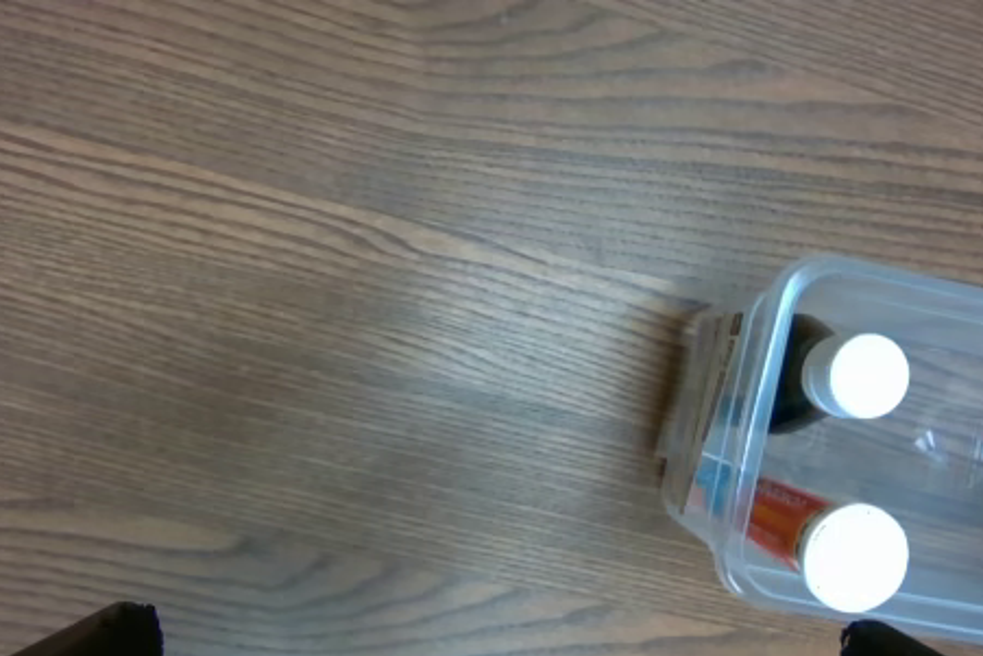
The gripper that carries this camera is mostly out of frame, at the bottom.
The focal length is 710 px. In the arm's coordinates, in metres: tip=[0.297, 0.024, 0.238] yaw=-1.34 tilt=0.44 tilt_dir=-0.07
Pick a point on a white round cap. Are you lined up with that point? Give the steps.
White round cap: at (853, 552)
Spot straight below the gripper: (421, 445)
Gap right in the image ≈ 0.128 m
Gap up in the image ≈ -0.019 m
Image right, in the arm's axes = (cos(yaw), sin(yaw)) = (cos(-1.34), sin(-1.34)) = (0.229, -0.973)
Image up, in the arm's axes = (-sin(yaw), cos(yaw)) = (0.973, 0.229)
Move = gap right × image right + gap up × image up = 0.128 × (0.229, -0.973) + (-0.019) × (0.973, 0.229) = (0.011, -0.129) m
New position = tip + move = (0.297, 0.024) + (0.011, -0.129) = (0.308, -0.105) m
Length of the move = √(0.011² + (-0.129)²) = 0.129 m
Lined up (within 0.02 m)? 0.129 ≥ 0.02, so no
